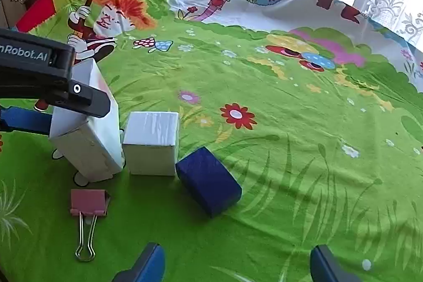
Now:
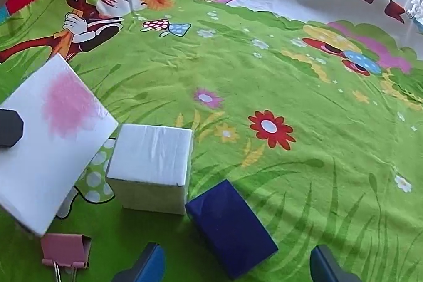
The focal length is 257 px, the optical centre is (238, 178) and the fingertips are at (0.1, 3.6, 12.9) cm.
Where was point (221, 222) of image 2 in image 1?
[202, 177]
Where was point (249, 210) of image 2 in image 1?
[224, 168]
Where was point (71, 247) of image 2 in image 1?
[94, 199]
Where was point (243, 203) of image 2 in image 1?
[219, 164]
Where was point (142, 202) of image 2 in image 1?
[145, 166]
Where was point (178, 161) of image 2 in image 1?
[170, 134]
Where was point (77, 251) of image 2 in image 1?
[99, 201]
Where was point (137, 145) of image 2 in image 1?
[142, 123]
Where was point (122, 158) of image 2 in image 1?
[133, 131]
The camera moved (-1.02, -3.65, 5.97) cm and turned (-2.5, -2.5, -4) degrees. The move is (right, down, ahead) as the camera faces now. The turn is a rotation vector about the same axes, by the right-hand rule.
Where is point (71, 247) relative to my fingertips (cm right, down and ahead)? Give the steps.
Same point in image 1: (94, 199)
Lens distortion: too large to triangulate
Depth ≈ 12.1 cm
Right of the camera ≈ -9.6 cm
Down from the camera ≈ 4.0 cm
Offset = (right, down, depth) − fingertips = (-9.6, 4.0, 12.1) − (0.1, 3.6, 12.9) = (-9.7, 0.4, -0.8) cm
Between the fingers? no
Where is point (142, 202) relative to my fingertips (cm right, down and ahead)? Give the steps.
Same point in image 1: (145, 166)
Lens distortion: small
Without the rotation = (145, 166) rotated by (2.5, 2.5, 4) degrees = (159, 149)
Shift in y = 149 − 202 = -53 px
Pixels from centre = 149 − 178 = -29 px
Depth = (focal length × move down − pixels from centre × move ahead) ÷ shift = (257 × (-3.65) − (-29) × 5.97) ÷ (-53) = (-938.05 − (-173.13)) ÷ (-53) = -764.92 ÷ (-53) = 14.4 cm
Right of the camera ≈ -5.7 cm
Down from the camera ≈ 1.4 cm
Offset = (right, down, depth) − fingertips = (-5.7, 1.4, 14.4) − (0.1, 3.6, 12.9) = (-5.8, -2.2, 1.5) cm
Between the fingers? no
